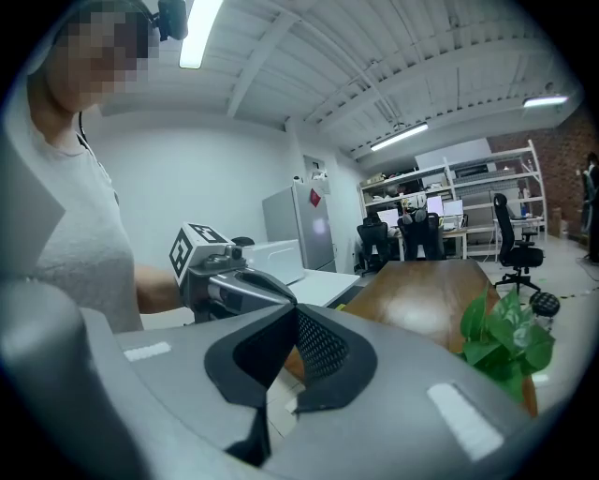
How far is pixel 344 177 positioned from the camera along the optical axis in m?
2.842

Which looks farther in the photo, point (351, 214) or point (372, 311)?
point (351, 214)

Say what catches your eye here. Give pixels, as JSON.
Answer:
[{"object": "plant", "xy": [506, 341]}]

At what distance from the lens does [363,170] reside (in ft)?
11.139

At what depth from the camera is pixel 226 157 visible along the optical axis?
4.651ft

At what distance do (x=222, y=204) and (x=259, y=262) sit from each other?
101.6 centimetres

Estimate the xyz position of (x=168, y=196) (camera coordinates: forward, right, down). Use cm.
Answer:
(104.1, -123.0, -38.7)

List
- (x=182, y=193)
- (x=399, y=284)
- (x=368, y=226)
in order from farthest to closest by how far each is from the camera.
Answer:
(x=368, y=226), (x=182, y=193), (x=399, y=284)

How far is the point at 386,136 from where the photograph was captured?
2.529 metres

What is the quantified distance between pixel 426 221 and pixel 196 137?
9.005 ft

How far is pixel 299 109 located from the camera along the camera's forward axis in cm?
171.5

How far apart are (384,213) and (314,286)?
2510mm

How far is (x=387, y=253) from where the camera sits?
6.882 feet

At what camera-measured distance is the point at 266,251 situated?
721 millimetres

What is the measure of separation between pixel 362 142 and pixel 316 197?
8.673ft

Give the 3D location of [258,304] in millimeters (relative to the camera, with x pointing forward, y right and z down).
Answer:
(135, -40, 69)

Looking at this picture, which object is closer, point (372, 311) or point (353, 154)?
point (372, 311)

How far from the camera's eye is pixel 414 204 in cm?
125.0
